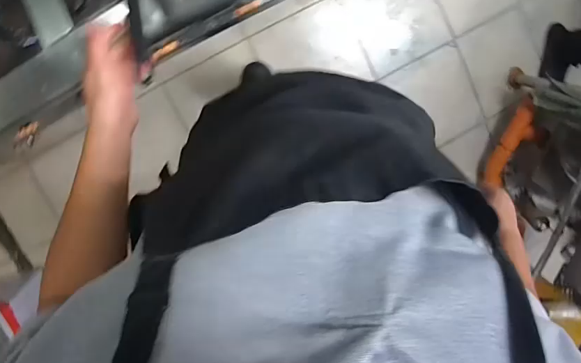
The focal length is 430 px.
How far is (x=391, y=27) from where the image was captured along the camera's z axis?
1248mm

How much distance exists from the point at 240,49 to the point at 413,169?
1.061m

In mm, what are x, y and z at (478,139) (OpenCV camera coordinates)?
(643, -121, 1362)

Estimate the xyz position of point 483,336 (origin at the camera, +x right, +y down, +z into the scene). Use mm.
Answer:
(105, 87, 205)

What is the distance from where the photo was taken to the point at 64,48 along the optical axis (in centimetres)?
53.5

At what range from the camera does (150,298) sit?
0.682 feet

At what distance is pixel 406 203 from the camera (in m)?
0.290

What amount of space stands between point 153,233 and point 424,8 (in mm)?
1234

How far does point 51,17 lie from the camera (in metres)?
0.513

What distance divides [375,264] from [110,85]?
1.163 feet

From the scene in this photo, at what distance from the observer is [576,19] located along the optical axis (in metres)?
1.245

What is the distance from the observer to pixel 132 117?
1.551 feet

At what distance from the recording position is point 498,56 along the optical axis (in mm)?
1287

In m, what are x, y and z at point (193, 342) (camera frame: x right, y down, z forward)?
(-0.043, 0.077, 0.188)

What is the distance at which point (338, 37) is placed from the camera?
4.079ft
